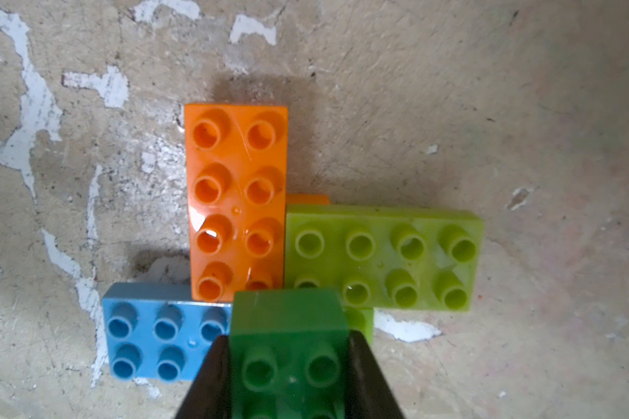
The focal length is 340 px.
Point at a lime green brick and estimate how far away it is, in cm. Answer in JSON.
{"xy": [380, 258], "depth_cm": 11.1}
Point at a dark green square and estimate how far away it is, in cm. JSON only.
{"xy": [289, 361], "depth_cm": 8.8}
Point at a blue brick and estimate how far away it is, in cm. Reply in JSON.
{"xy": [157, 340], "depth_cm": 12.1}
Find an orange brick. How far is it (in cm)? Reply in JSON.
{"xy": [235, 196], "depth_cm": 10.8}
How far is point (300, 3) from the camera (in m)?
0.111
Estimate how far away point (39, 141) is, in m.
0.125
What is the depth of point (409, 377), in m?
0.145
